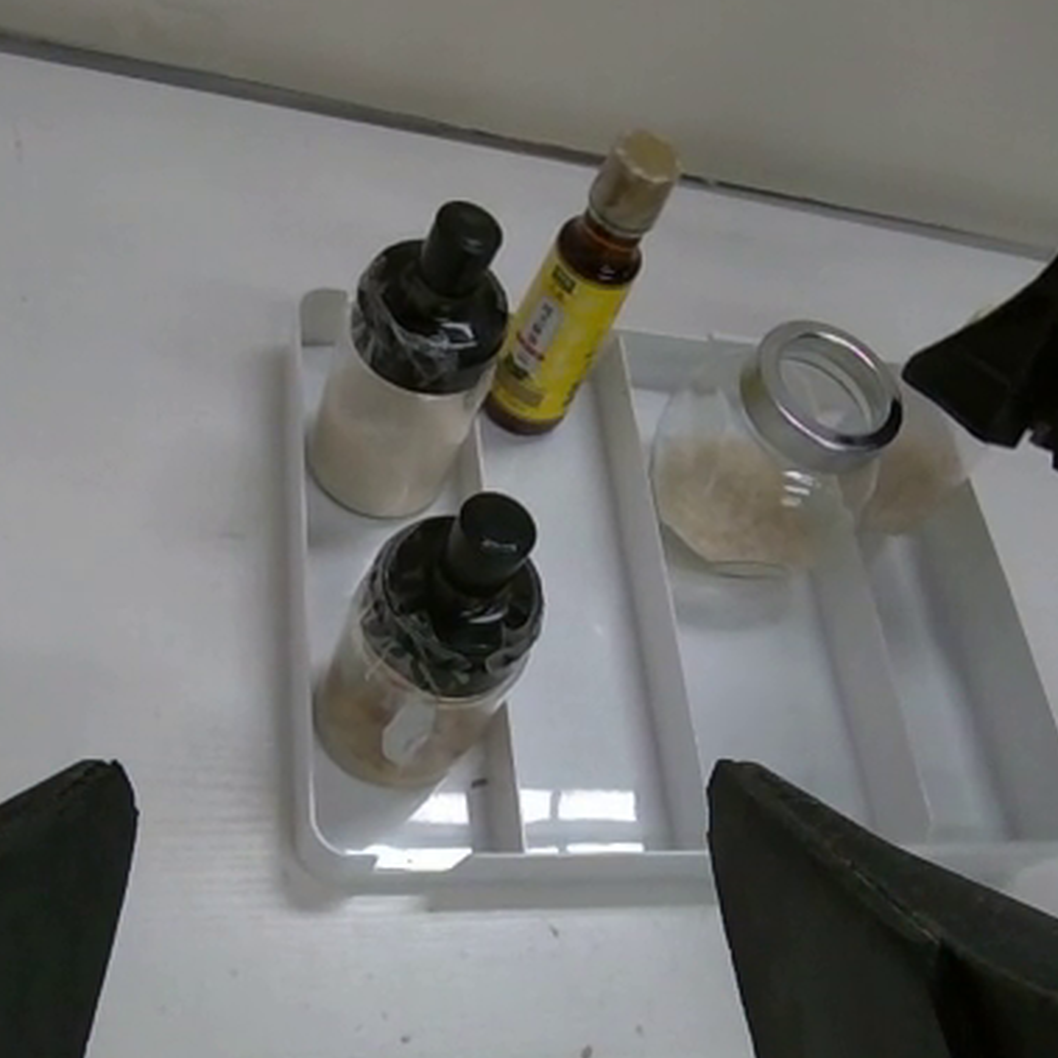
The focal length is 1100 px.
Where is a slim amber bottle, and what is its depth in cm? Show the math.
Pixel: (584, 277)
Opposite edges: (545, 264), (620, 302)
Size in pixels = √((620 − 545)² + (302 − 264)²) = 84 px
Actual size ≈ 3.5 cm
Distance = focal length × actual size ÷ size in pixels = 1100 × 3.5 ÷ 84 = 45.8 cm
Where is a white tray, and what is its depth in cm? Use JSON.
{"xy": [889, 696], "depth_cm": 48.3}
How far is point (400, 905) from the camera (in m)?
0.415
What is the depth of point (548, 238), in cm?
60.0
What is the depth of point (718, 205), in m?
0.656
